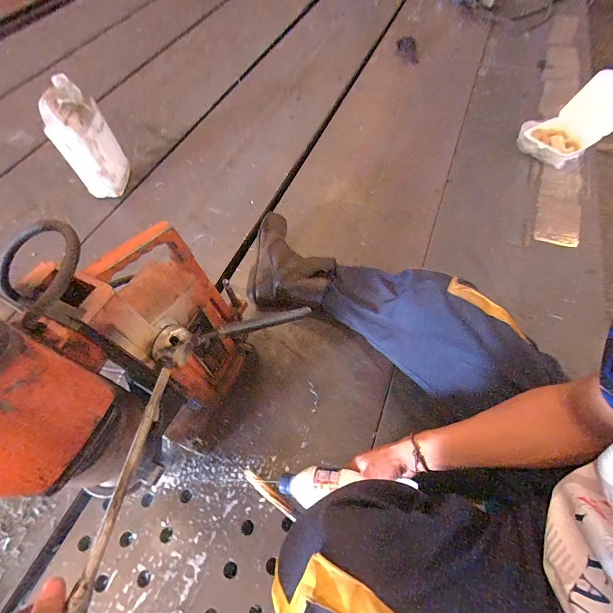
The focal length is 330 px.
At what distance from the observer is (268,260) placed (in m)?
0.850

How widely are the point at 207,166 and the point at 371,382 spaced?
0.958 meters

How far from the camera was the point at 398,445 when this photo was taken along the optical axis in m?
0.496

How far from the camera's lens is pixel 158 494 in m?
0.655

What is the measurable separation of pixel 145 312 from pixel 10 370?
0.592 feet

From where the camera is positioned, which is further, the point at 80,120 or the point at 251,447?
the point at 80,120

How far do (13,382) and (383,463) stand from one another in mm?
458

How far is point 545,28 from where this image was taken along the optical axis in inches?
61.18

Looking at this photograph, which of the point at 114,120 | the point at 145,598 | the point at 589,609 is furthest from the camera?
the point at 114,120

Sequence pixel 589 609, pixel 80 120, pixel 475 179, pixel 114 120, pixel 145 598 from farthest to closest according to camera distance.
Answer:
pixel 114 120
pixel 475 179
pixel 80 120
pixel 145 598
pixel 589 609

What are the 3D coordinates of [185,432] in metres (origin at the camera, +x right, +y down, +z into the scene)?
(-0.231, 0.241, 0.620)

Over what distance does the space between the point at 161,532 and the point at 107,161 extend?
1.035 m

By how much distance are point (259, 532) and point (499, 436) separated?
0.460m

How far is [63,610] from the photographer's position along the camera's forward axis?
26.5 centimetres

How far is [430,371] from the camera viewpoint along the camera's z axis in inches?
23.23

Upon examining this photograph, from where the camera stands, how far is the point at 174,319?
1.539 feet

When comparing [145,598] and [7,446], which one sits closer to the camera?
[7,446]

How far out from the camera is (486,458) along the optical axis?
0.446 meters

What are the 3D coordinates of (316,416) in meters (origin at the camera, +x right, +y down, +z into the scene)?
(0.023, 0.244, 0.722)

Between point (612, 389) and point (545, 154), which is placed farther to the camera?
point (545, 154)

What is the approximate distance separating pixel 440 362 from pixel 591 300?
67.7cm

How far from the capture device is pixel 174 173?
1.156 meters

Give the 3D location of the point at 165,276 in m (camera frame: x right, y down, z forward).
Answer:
(-0.209, -0.044, 0.483)
